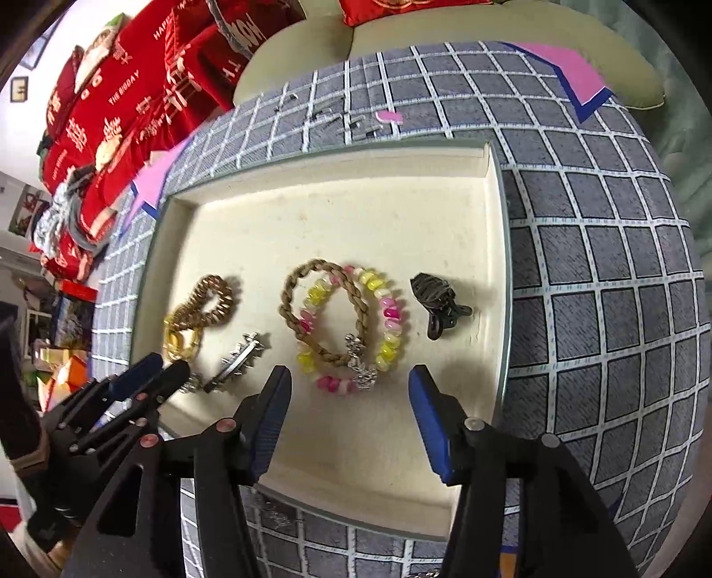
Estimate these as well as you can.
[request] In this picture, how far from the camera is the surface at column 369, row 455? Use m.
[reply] 0.141 m
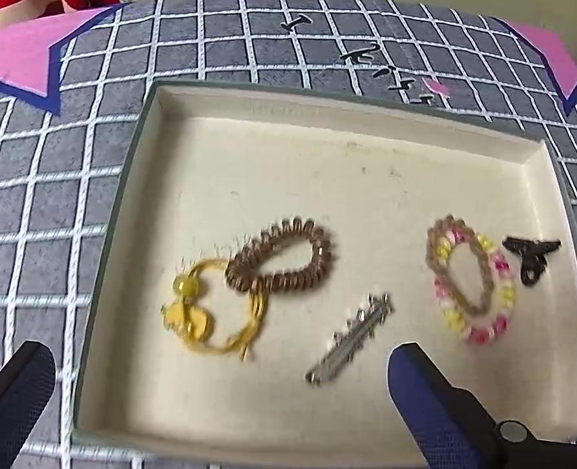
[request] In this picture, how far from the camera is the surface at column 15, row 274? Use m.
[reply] 0.200 m
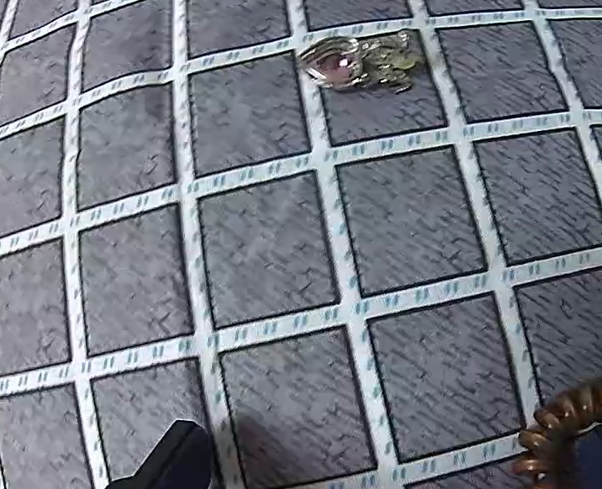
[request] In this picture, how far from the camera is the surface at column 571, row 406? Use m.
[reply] 0.113 m
